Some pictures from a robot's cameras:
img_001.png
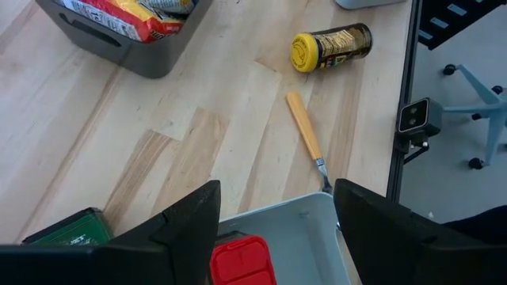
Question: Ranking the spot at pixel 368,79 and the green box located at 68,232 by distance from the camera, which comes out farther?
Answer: the spot at pixel 368,79

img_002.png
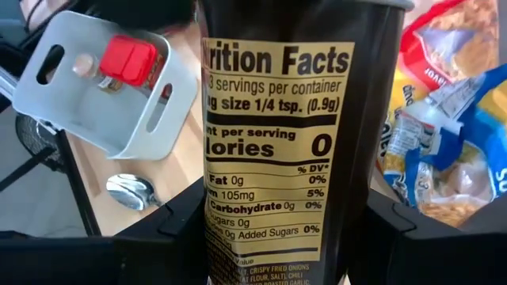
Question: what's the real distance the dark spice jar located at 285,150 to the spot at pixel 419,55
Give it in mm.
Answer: 168 mm

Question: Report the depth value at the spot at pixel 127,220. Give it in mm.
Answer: 327 mm

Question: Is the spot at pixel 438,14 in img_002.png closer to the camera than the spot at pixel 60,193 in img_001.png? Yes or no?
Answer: yes

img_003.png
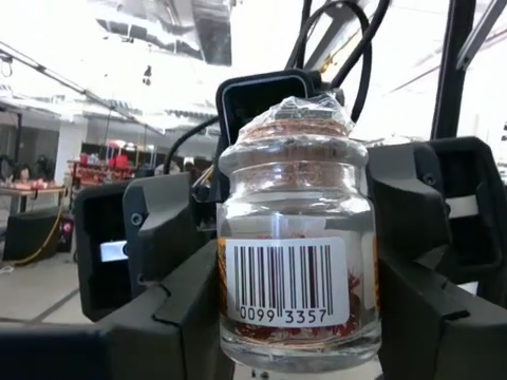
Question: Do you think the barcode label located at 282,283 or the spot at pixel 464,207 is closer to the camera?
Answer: the barcode label located at 282,283

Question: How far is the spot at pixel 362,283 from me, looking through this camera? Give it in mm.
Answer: 79 mm

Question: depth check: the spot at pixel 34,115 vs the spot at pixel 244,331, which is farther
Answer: the spot at pixel 34,115

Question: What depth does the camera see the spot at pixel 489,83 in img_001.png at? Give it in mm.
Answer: 1731 mm

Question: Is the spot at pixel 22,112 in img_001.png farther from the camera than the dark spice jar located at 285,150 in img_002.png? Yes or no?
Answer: yes

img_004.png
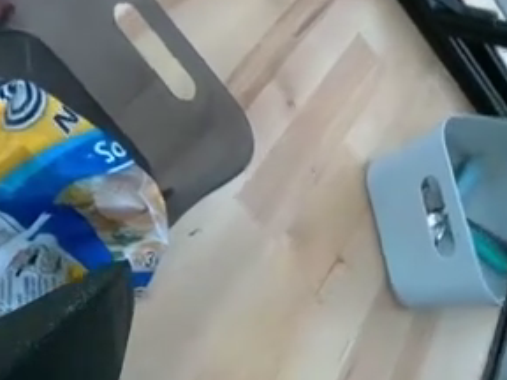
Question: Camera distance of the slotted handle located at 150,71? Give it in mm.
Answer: 296 mm

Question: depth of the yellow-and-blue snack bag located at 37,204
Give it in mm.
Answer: 190 mm

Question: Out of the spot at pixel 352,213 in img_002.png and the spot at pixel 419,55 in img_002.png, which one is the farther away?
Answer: the spot at pixel 419,55 in img_002.png

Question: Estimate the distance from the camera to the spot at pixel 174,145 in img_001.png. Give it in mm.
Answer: 291 mm

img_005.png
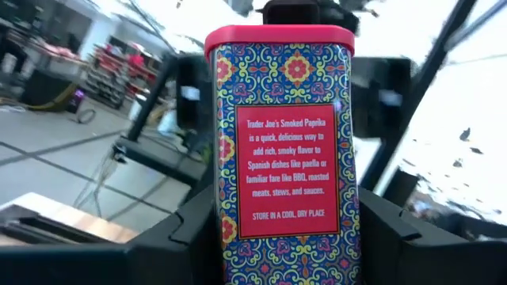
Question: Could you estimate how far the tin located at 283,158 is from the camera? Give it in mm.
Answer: 72 mm

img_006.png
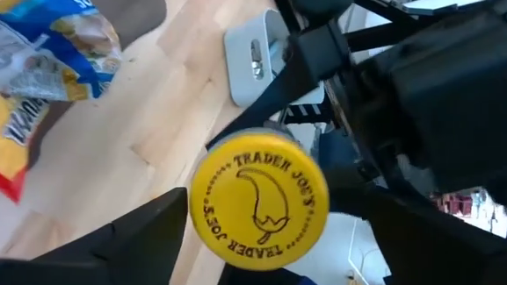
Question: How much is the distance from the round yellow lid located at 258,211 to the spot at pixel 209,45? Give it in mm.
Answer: 366 mm

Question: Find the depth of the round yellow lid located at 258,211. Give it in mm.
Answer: 97 mm

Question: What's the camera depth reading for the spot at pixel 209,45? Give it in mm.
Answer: 417 mm

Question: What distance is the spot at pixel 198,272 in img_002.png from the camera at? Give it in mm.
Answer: 74 mm

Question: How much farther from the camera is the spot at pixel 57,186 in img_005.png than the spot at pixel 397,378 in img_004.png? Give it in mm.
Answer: 1941 mm

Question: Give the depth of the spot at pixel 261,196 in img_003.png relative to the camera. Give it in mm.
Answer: 84 mm

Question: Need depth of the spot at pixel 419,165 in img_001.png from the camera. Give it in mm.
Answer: 1421 mm

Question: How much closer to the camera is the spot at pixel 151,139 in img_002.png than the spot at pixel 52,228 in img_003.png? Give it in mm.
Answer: 4624 mm

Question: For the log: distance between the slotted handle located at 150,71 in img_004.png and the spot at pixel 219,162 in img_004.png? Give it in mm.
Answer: 62 mm

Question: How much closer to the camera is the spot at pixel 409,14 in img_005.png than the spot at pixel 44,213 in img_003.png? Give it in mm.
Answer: 2228 mm

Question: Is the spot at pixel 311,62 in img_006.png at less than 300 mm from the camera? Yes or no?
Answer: yes

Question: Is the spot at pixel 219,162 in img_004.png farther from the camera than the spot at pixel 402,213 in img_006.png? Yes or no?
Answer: yes

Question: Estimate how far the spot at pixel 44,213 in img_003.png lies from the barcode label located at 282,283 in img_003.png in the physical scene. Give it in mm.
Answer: 5654 mm

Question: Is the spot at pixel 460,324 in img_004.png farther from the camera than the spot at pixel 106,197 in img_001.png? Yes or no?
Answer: yes

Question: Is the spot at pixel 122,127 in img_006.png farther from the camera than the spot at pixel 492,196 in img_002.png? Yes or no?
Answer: yes

